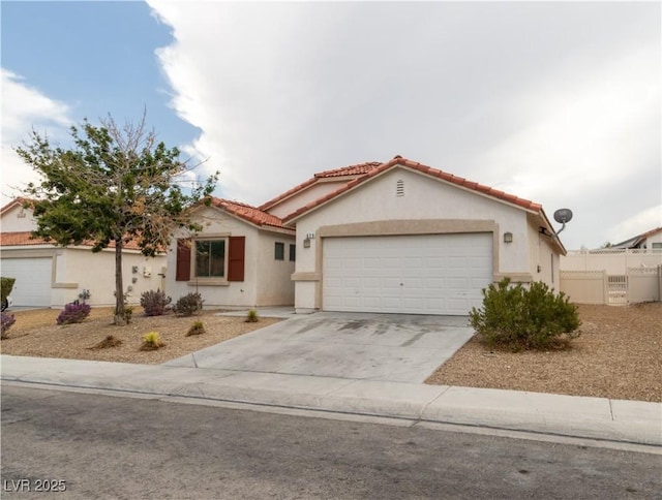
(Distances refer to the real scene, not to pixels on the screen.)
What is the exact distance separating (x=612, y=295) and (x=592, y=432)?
60.3 feet

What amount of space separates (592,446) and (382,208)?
35.3 feet

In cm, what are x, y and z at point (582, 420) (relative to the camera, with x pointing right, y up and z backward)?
(298, -202, -592)

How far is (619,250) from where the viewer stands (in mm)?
33344

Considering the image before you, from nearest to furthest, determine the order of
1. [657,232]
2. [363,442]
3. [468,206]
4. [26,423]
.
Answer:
[363,442], [26,423], [468,206], [657,232]

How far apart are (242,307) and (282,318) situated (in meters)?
3.48

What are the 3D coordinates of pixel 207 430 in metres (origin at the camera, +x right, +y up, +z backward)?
(-1.51, -2.20, -6.09)

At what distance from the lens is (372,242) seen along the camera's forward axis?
15.6 m

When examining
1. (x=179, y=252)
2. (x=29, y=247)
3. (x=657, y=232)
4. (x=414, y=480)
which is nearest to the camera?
(x=414, y=480)

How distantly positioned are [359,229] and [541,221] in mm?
5584

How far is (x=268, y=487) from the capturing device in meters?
4.25

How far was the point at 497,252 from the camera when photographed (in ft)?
45.2

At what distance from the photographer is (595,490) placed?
414 centimetres

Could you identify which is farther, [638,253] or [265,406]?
[638,253]

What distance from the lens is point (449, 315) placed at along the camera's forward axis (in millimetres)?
14328

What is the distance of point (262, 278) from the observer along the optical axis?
717 inches

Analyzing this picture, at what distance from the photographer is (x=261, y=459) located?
498 centimetres

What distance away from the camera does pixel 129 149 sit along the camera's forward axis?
14.2 metres

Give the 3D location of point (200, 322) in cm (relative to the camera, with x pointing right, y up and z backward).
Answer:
(-346, -193, -1324)

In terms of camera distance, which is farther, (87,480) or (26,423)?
(26,423)

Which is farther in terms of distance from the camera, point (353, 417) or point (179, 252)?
point (179, 252)

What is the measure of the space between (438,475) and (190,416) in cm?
368

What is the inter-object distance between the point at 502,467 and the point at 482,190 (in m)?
10.4
